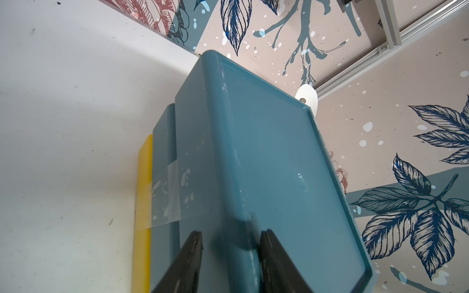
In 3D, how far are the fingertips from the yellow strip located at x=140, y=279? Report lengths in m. 0.172 m
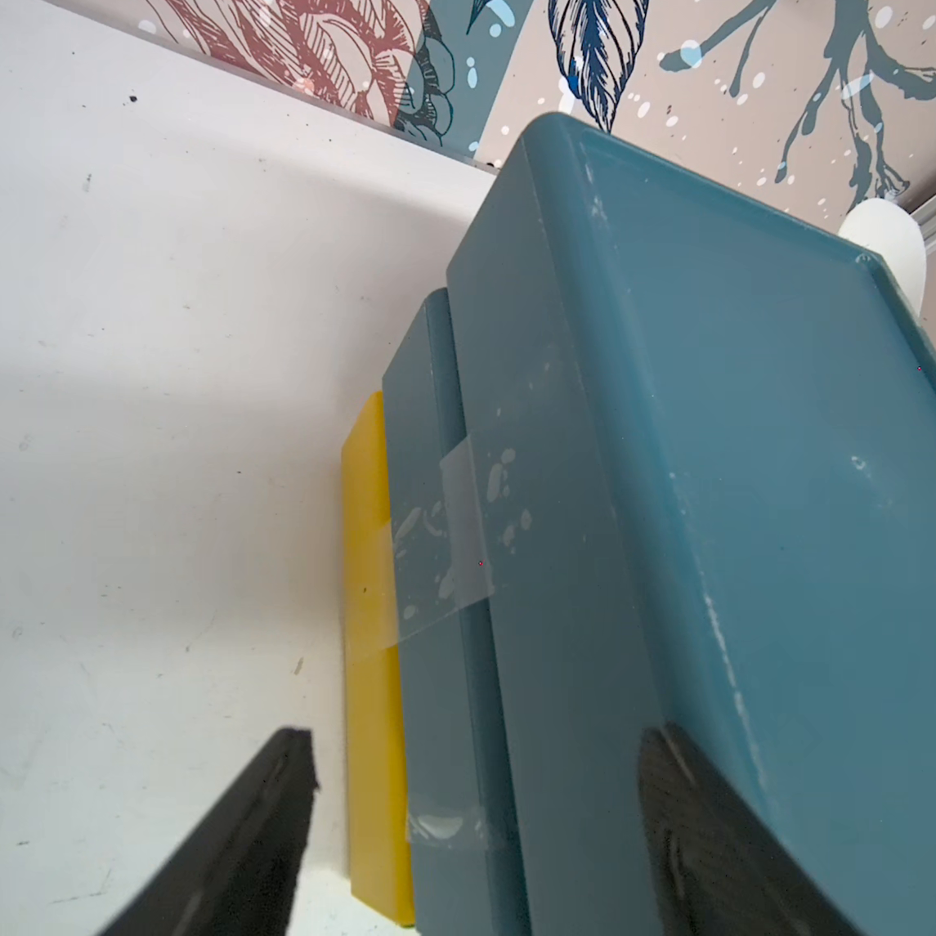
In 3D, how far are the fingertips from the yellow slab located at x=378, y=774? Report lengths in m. 0.160 m
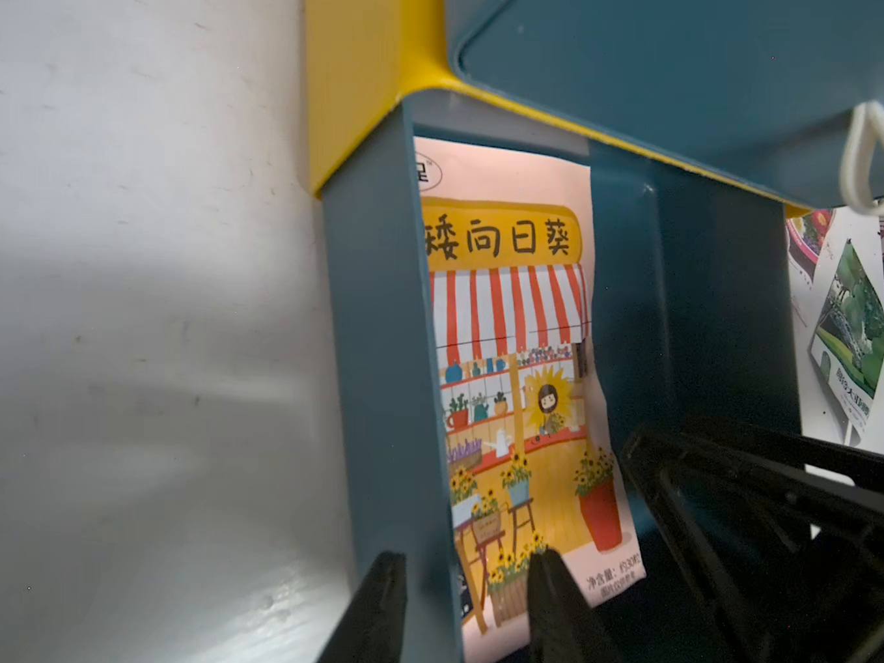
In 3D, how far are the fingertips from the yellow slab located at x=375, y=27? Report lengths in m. 0.108 m
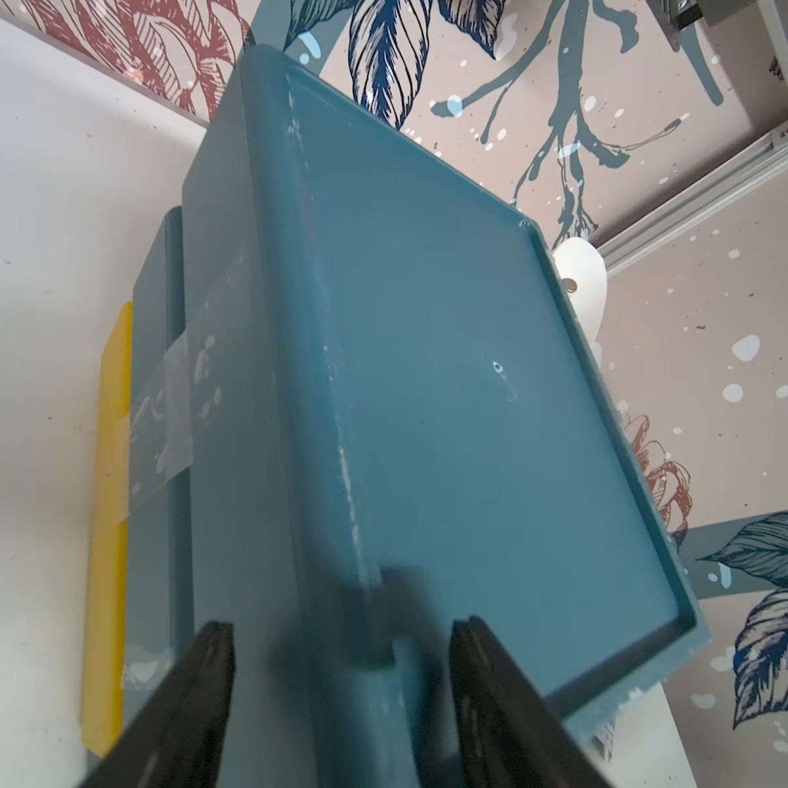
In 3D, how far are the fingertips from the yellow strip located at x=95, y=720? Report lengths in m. 0.176 m
